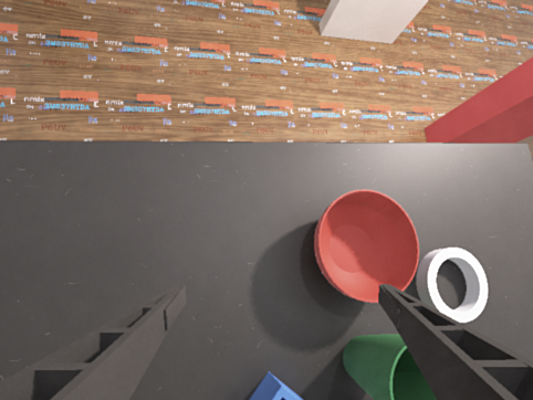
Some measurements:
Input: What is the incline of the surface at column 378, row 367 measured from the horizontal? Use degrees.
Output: 84 degrees
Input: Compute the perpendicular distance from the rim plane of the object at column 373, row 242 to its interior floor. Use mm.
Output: 50 mm
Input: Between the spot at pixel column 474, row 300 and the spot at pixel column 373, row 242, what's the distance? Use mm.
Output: 170 mm
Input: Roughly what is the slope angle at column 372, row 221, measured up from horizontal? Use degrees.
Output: 36 degrees
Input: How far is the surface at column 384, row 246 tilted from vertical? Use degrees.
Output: 55 degrees
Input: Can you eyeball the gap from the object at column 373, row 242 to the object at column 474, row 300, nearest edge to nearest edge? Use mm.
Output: 45 mm
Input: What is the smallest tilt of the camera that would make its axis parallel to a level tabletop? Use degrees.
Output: 70 degrees
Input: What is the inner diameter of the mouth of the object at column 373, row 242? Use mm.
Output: 133 mm
